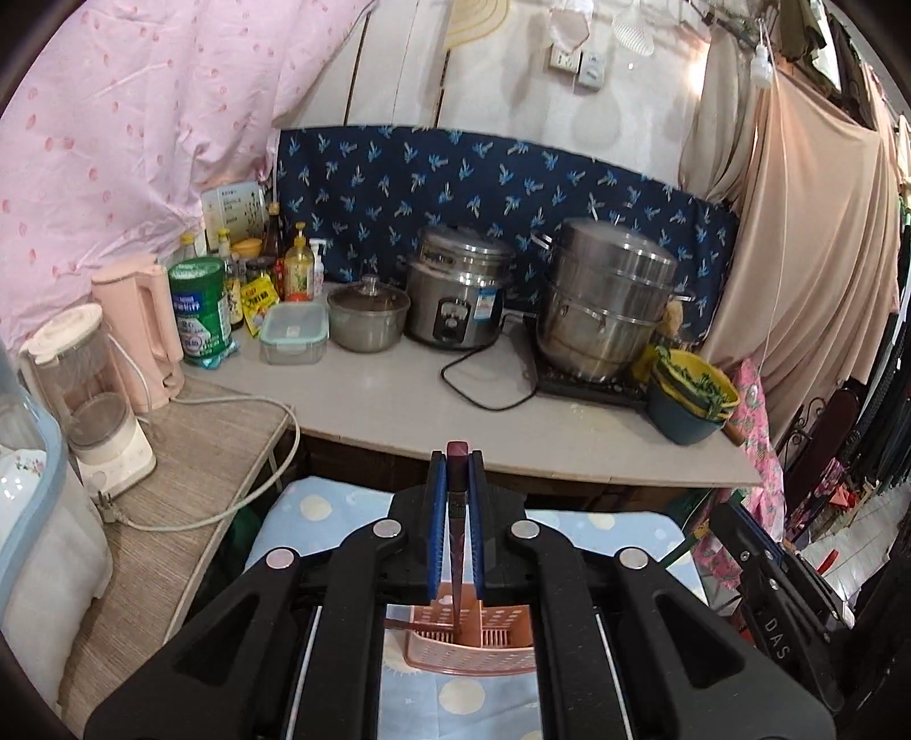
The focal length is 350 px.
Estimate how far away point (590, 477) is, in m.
0.567
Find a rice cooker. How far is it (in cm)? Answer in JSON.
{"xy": [460, 268], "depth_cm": 72.1}
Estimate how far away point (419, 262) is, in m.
0.755
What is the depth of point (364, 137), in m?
0.801
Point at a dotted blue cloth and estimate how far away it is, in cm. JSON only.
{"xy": [314, 512], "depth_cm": 44.9}
